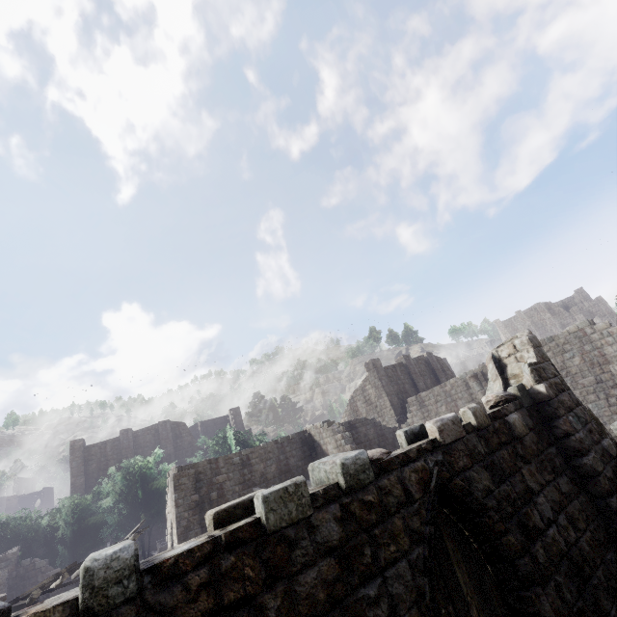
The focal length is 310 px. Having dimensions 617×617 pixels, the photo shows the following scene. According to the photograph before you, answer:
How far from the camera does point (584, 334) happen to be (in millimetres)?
17828

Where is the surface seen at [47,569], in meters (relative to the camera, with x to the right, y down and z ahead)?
(-17.95, 17.95, 21.23)

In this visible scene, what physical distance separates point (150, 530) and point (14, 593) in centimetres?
1035

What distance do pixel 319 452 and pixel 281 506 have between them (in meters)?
22.6

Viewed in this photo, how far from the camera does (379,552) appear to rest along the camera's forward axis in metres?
3.44

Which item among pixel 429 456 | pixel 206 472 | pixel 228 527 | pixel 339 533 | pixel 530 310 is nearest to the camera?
pixel 228 527

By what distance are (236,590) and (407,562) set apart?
2.01m

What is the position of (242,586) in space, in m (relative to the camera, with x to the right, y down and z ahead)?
(-0.58, 2.45, 2.72)

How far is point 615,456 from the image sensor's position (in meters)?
6.32

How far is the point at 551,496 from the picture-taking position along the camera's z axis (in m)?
5.35

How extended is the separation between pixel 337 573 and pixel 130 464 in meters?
34.2

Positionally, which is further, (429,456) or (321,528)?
(429,456)

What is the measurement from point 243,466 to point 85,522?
16835 mm

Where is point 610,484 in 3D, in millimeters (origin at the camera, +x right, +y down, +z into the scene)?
(5675, 3304, 5793)

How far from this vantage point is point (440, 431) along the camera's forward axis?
185 inches

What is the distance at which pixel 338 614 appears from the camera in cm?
297

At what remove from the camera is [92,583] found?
227 cm

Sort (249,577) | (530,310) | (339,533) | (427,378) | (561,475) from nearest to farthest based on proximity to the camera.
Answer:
(249,577) → (339,533) → (561,475) → (427,378) → (530,310)

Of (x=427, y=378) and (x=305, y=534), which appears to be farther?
(x=427, y=378)

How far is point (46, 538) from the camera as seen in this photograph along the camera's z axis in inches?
958

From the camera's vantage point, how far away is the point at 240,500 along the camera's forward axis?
346 cm

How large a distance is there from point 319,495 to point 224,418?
5273 cm
